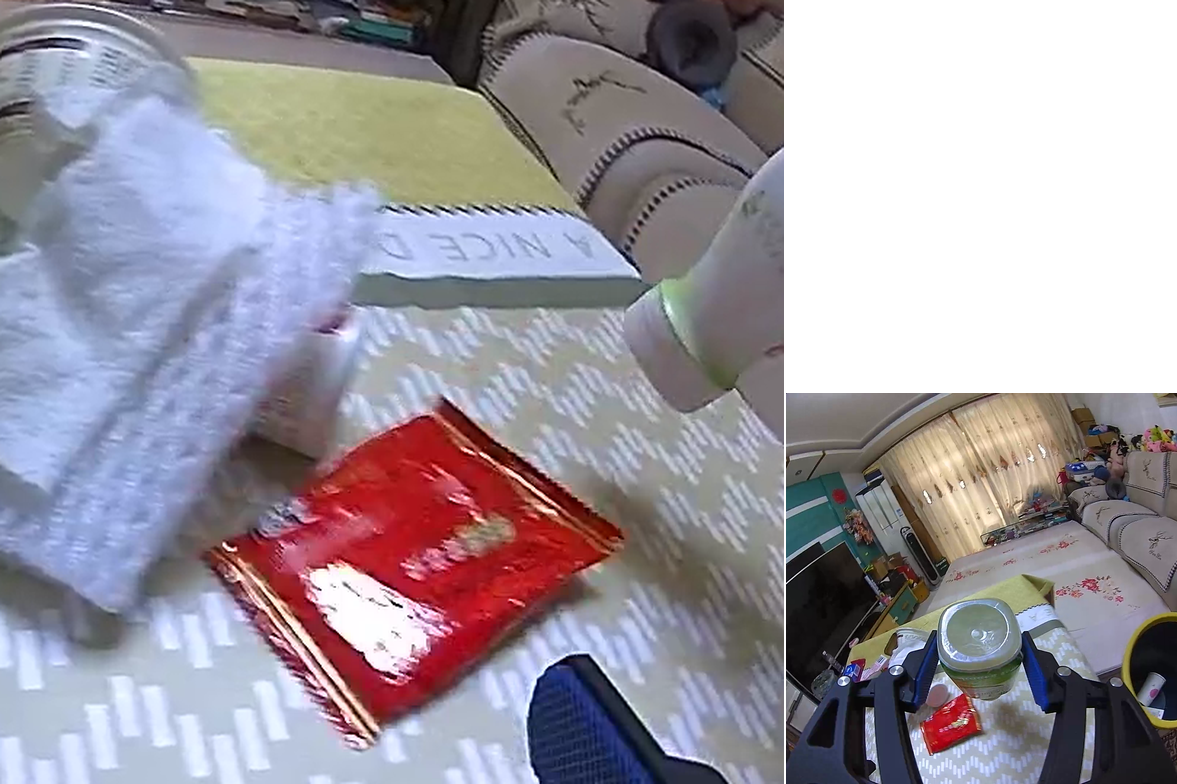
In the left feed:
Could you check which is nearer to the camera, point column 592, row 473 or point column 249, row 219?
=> Point column 249, row 219
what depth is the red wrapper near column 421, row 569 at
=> About 251 millimetres
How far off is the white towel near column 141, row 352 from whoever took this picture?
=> About 190 millimetres
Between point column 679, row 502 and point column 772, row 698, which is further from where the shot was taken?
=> Point column 679, row 502
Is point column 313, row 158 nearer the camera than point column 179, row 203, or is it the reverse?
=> Point column 179, row 203
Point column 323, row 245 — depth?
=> About 253 millimetres
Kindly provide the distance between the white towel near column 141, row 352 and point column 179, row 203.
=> About 61 millimetres
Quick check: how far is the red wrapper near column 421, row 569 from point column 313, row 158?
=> About 245 millimetres
